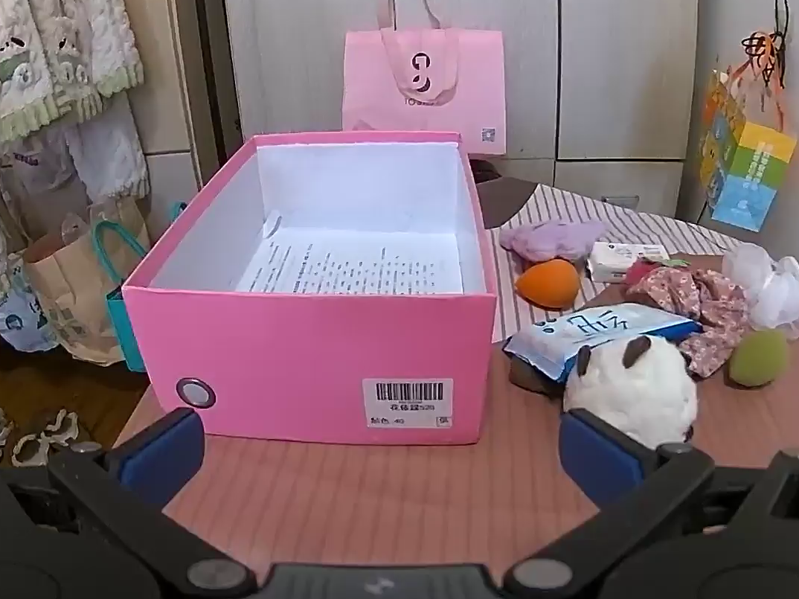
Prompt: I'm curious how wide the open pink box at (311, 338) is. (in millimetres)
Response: 203

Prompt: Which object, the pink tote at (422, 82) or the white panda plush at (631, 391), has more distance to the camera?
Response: pink tote

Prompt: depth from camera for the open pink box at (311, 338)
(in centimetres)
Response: 28.8

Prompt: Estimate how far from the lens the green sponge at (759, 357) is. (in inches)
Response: 13.1

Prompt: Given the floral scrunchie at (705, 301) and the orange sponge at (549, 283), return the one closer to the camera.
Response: floral scrunchie

